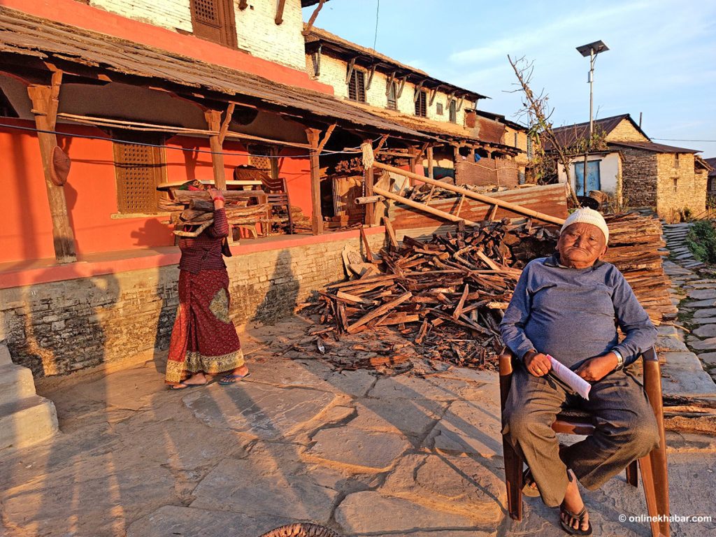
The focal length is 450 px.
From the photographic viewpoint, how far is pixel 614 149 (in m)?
26.7

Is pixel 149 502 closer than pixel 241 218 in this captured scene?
Yes

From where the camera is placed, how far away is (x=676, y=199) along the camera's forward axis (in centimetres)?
2844

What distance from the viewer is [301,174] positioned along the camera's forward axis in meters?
13.1

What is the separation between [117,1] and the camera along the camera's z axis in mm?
8266

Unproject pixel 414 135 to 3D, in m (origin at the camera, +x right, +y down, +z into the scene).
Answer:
(1.47, -3.45, 11.53)

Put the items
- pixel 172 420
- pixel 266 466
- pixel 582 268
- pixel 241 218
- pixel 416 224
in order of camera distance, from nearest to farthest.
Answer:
1. pixel 582 268
2. pixel 266 466
3. pixel 172 420
4. pixel 241 218
5. pixel 416 224

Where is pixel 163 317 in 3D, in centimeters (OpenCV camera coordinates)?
(-270, 68, 621)

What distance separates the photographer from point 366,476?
9.91 ft

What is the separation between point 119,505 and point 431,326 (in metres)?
4.60

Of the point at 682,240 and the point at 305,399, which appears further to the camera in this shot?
the point at 682,240

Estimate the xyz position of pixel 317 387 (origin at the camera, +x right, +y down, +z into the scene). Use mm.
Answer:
(-435, 1267, 4738)

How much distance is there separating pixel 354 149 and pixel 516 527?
9261 millimetres

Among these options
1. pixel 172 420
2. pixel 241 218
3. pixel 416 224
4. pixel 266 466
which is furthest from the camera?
pixel 416 224

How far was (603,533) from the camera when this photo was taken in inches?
94.0

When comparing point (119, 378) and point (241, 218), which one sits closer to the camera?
point (119, 378)

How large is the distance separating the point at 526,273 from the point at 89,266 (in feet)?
16.5

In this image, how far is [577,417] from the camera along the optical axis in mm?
2395

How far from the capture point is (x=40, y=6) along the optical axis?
23.0ft

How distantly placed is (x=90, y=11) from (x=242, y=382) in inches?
279

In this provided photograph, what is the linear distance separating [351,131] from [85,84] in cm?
519

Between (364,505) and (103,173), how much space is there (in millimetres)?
8244

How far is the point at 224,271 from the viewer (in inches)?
195
